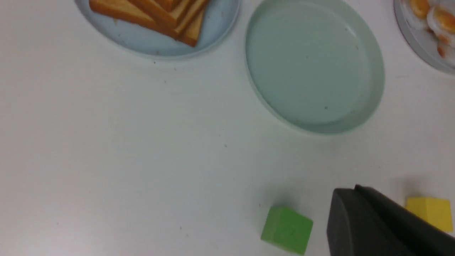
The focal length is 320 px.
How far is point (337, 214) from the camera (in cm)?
10.8
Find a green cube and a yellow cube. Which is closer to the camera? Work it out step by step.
Green cube: at (287, 230), depth ≈ 30.6 cm
Yellow cube: at (431, 212), depth ≈ 35.5 cm
Depths: 30.6 < 35.5
Closer: green cube
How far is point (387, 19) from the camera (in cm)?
46.6
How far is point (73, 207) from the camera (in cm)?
29.6
